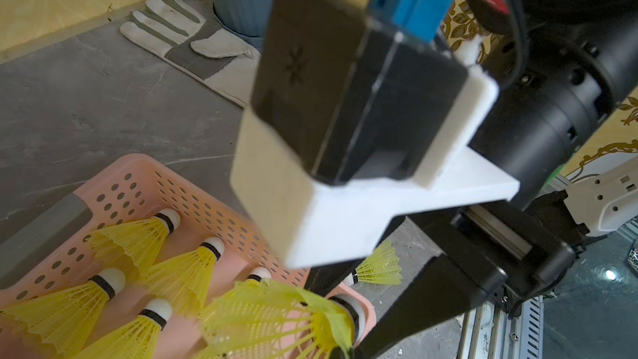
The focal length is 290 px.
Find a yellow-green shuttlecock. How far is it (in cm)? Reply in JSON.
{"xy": [125, 245], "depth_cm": 26.8}
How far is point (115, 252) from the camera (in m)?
0.283
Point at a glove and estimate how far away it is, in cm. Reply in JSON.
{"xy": [171, 29], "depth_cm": 48.5}
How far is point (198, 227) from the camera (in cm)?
33.8
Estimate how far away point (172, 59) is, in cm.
45.8
